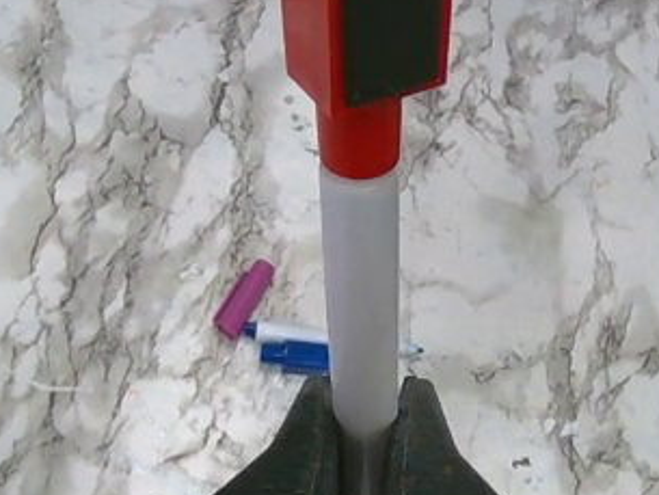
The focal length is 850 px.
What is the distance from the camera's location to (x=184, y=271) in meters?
0.414

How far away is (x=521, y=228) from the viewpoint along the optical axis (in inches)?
18.35

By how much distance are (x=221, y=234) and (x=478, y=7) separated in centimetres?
24.0

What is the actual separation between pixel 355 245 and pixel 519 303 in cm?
35.9

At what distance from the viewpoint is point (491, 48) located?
0.529m

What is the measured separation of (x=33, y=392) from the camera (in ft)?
1.221

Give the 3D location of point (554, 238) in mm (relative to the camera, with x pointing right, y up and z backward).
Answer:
(126, 5, -466)

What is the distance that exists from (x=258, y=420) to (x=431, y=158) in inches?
7.14

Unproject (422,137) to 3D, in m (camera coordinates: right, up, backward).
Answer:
(0.053, 0.062, -0.482)

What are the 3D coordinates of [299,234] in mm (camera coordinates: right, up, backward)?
(-15, 6, -436)

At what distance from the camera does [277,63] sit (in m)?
0.489

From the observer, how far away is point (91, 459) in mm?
363

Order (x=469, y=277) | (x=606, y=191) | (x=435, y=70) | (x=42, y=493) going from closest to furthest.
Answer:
1. (x=435, y=70)
2. (x=42, y=493)
3. (x=469, y=277)
4. (x=606, y=191)

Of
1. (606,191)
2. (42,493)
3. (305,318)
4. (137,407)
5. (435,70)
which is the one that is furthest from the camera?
(606,191)

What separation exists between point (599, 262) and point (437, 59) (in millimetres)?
409

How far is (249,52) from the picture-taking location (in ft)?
1.601

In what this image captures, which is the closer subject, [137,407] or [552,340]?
[137,407]

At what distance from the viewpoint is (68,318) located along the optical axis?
15.42 inches

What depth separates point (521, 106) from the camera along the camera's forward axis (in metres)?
0.511

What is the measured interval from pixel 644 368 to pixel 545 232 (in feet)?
0.303

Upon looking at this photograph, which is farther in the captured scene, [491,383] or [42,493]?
[491,383]

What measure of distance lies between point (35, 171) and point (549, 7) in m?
0.340

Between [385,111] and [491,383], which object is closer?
[385,111]
